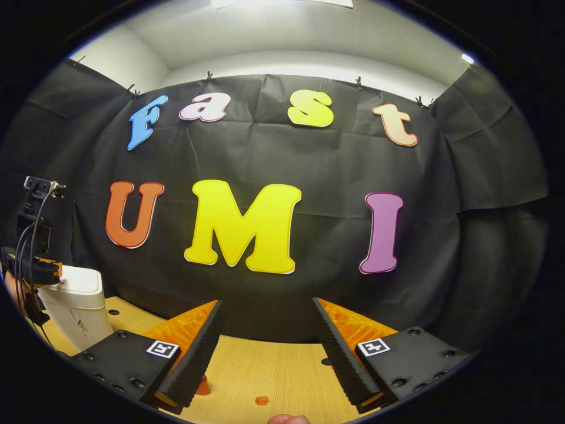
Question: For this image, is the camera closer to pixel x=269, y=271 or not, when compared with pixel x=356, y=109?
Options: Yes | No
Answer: Yes

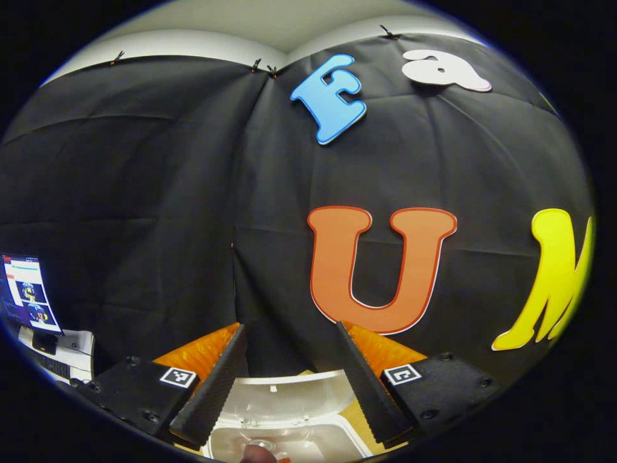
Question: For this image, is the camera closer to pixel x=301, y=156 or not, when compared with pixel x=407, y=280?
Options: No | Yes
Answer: No

